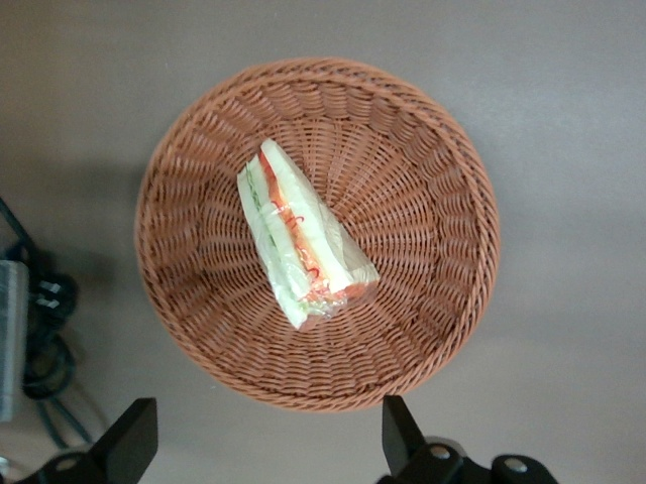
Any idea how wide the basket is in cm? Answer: 29 cm
